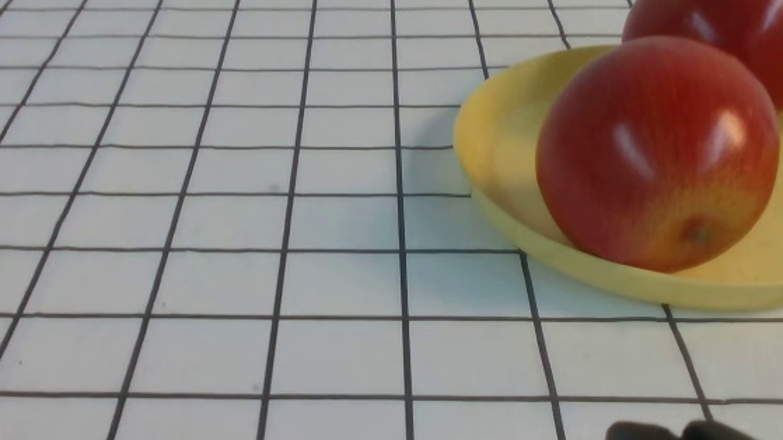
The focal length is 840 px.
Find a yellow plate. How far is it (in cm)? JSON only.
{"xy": [499, 119], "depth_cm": 39.8}
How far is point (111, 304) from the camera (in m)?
0.319
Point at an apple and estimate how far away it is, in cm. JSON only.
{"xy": [659, 147], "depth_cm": 27.4}
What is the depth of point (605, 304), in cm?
31.2
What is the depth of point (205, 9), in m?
0.518
